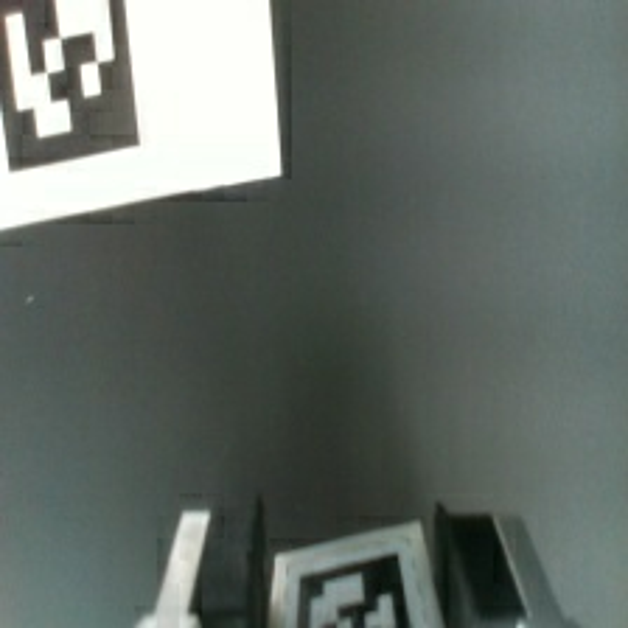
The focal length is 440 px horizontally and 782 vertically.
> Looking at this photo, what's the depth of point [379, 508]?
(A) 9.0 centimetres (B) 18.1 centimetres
(B) 18.1 centimetres
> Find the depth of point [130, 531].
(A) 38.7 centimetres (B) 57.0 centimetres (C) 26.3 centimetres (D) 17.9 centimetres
(D) 17.9 centimetres
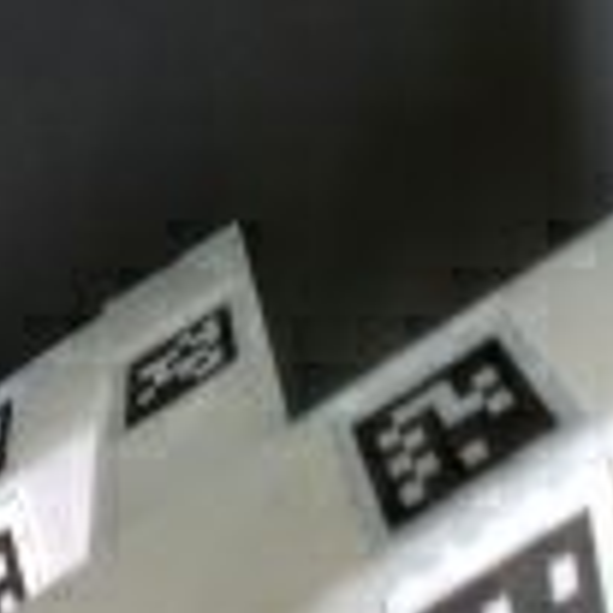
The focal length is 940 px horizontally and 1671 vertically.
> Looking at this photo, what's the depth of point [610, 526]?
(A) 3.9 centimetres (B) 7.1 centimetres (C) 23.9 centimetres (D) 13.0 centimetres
(D) 13.0 centimetres
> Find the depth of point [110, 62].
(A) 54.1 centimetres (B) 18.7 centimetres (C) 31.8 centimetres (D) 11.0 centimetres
(B) 18.7 centimetres
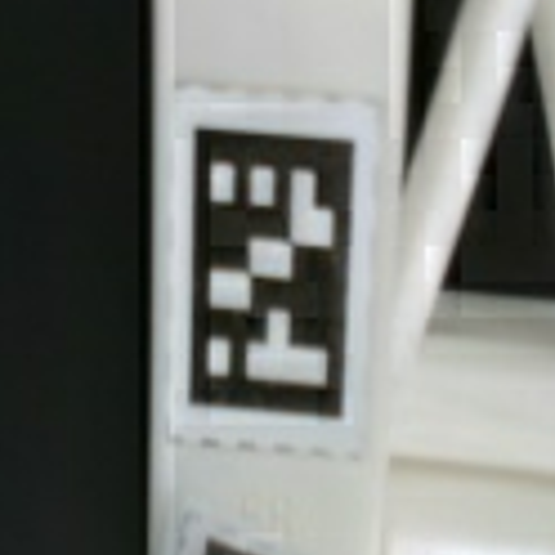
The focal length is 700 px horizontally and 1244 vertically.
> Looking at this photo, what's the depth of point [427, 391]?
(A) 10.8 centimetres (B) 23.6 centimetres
(A) 10.8 centimetres
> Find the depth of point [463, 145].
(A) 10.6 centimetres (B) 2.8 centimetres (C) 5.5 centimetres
(A) 10.6 centimetres
